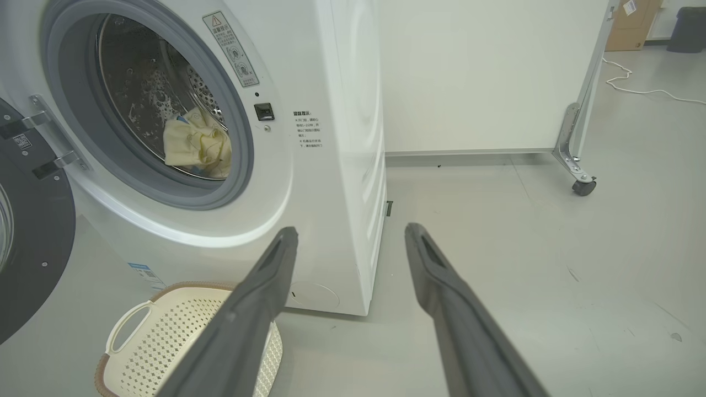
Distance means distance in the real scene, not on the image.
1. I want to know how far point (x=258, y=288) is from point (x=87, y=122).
I get 0.558 m.
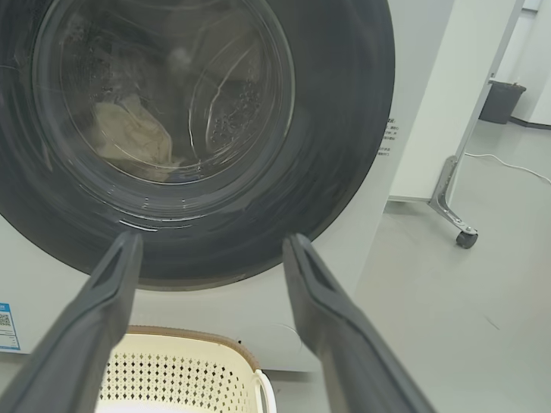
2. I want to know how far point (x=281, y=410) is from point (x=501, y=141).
I get 2.664 m.
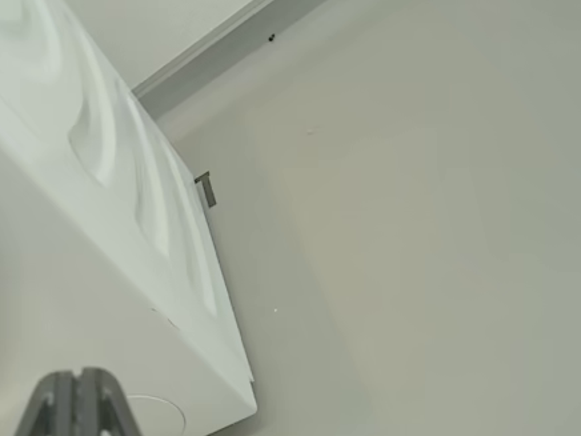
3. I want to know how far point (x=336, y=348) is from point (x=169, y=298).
I get 0.200 m.
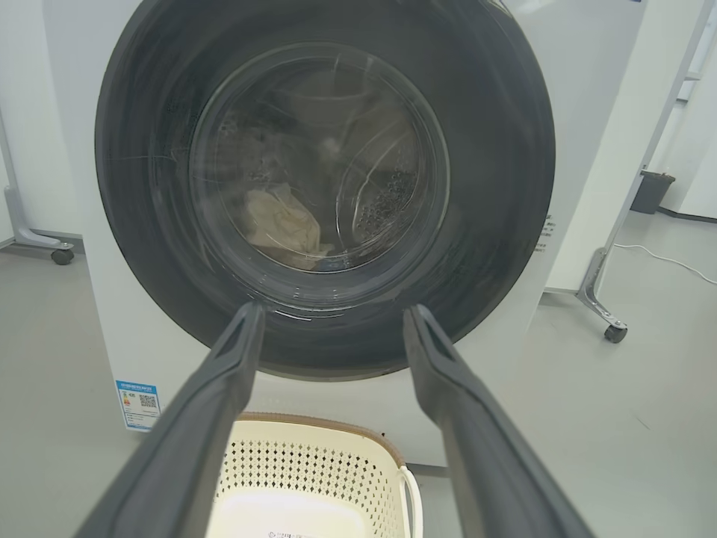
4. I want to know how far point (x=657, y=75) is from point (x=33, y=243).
I get 2.013 m.
